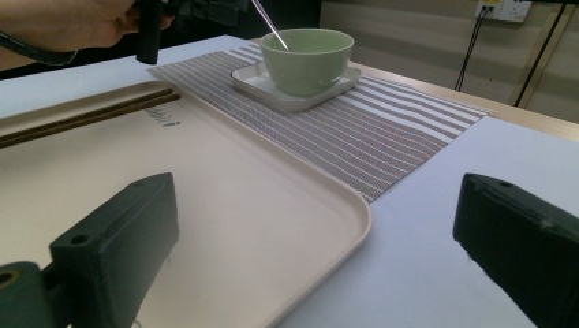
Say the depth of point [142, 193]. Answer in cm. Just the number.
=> 7.6
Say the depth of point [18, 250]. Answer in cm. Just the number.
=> 20.1
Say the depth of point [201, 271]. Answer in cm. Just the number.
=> 18.6
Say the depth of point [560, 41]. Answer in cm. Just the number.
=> 107.1
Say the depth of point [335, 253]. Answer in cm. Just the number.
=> 19.4
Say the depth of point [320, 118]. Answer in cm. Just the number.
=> 34.7
